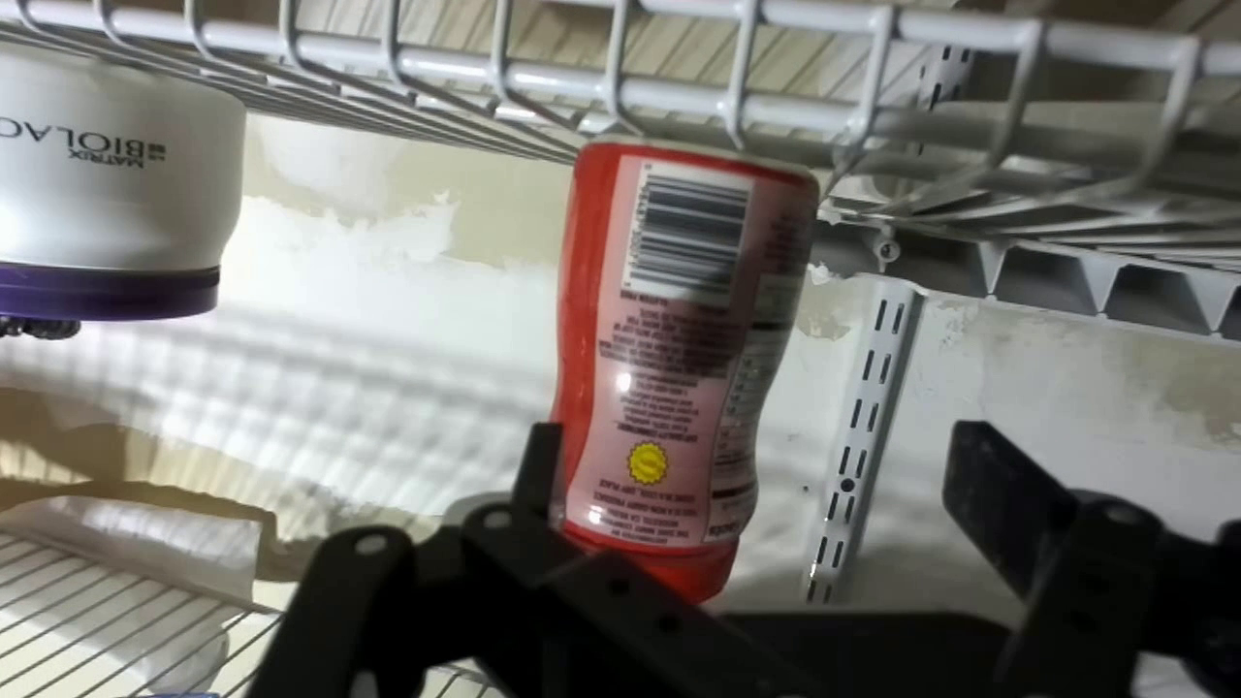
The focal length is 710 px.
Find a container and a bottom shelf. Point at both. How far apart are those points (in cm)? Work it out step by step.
Container: at (670, 339), depth ≈ 18.1 cm
Bottom shelf: at (659, 93), depth ≈ 14.3 cm
Difference across the image ≈ 4.9 cm
Depth difference = 18.1 - 14.3 = 3.8 cm
Straight-line distance = √(difference across the image² + depth difference²) = √(4.9² + 3.8²) = 6.2 cm
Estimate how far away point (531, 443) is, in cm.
14.4
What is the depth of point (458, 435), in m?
0.545
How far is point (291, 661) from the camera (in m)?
0.085
